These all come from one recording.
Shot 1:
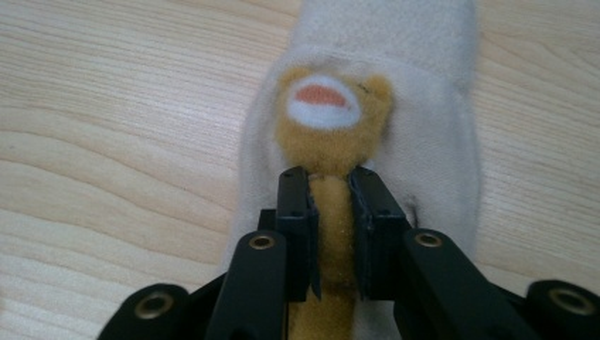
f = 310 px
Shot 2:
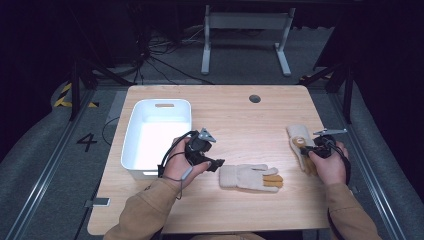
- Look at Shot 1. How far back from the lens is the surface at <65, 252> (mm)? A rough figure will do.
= 117
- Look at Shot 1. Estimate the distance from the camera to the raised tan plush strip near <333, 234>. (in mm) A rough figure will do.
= 91
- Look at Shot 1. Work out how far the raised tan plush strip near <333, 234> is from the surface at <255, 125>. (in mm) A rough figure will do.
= 52
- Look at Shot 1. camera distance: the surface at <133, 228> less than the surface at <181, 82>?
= yes
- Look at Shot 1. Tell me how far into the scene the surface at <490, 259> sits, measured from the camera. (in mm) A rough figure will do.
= 114
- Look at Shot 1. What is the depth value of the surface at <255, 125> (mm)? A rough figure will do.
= 118
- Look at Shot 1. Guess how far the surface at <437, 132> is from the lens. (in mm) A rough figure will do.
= 108
